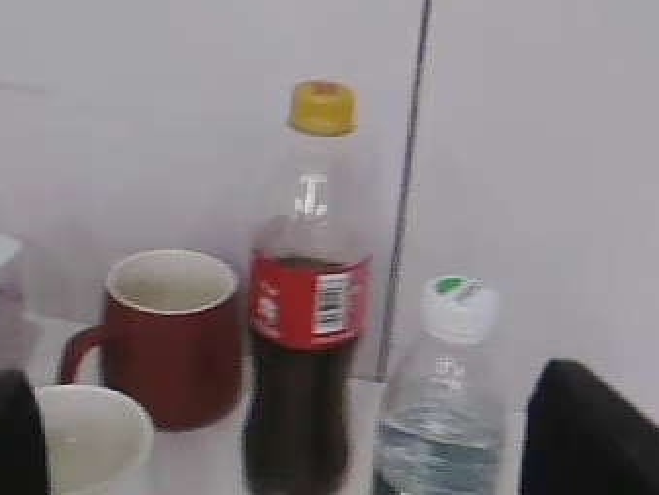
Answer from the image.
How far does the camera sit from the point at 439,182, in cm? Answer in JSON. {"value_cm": 52.7}
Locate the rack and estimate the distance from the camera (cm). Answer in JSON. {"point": null, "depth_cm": null}
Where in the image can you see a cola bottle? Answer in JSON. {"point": [307, 317]}
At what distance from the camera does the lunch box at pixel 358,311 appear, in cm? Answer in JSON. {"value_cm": null}
